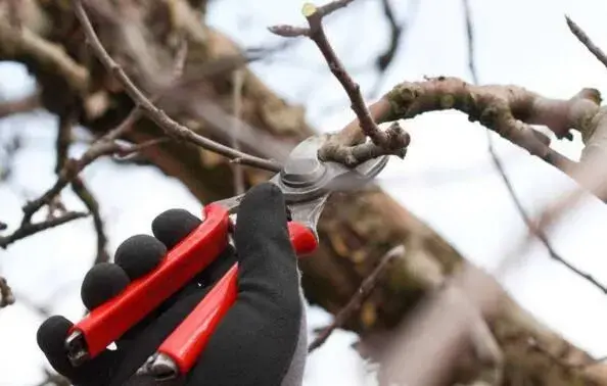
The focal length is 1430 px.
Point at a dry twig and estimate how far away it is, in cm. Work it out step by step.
Location: (358, 297)
Edge pixels: (311, 351), (402, 245)
Size in the image = √((402 − 311)² + (351 − 245)²) = 140 px
True size ≈ 11.1 cm
Depth = focal length × true size ÷ size in the image = 1430 × 11.1 ÷ 140 = 113.4 cm
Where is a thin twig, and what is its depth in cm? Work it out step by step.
Location: (503, 170)
Edge pixels: (462, 0), (603, 292)
Size in the image = √((603 − 462)² + (292 − 0)²) = 324 px
True size ≈ 22.2 cm
Depth = focal length × true size ÷ size in the image = 1430 × 22.2 ÷ 324 = 98.0 cm
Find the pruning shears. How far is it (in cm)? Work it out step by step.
Location: (200, 252)
Edge pixels: (72, 363), (387, 157)
Size in the image = √((387 − 72)² + (363 − 157)²) = 376 px
True size ≈ 19.4 cm
Depth = focal length × true size ÷ size in the image = 1430 × 19.4 ÷ 376 = 73.8 cm
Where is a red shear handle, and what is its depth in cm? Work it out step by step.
Location: (218, 307)
Edge pixels: (169, 356), (308, 228)
Size in the image = √((308 − 169)² + (356 − 228)²) = 189 px
True size ≈ 9.2 cm
Depth = focal length × true size ÷ size in the image = 1430 × 9.2 ÷ 189 = 69.6 cm
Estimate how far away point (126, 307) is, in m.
0.71
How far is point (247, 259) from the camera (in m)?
0.72
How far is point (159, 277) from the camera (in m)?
0.73
